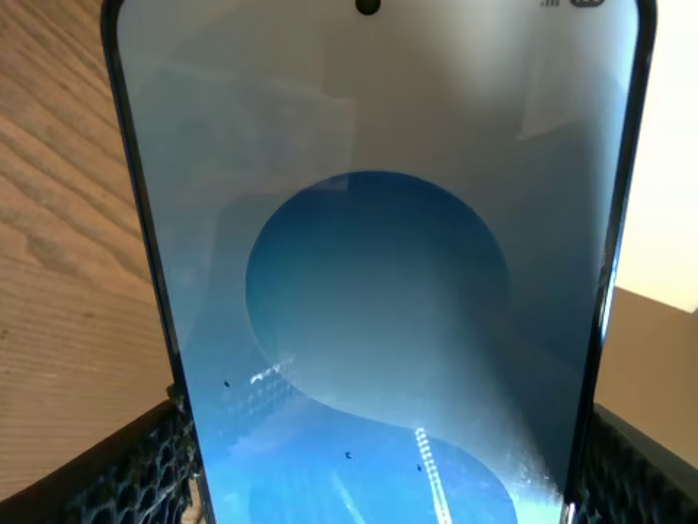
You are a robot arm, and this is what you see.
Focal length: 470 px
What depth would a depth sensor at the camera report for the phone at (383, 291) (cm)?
7.6 cm
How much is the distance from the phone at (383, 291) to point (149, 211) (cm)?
3.9 cm
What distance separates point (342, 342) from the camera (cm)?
8.0 cm
